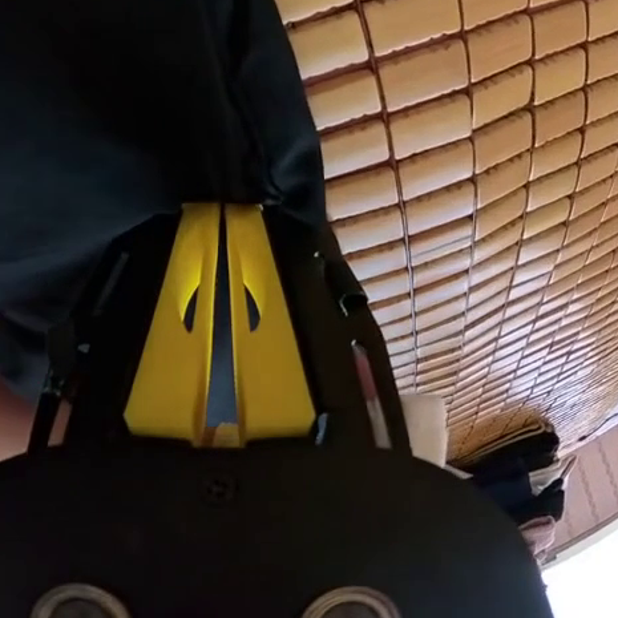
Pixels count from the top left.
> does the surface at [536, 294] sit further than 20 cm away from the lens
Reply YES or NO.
YES.
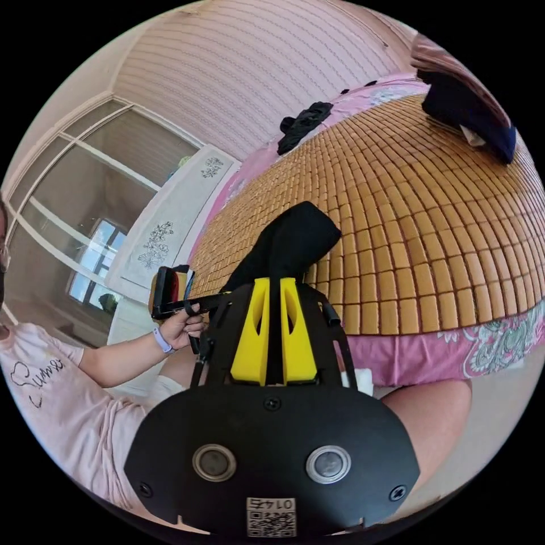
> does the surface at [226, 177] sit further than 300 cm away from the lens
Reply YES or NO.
NO.
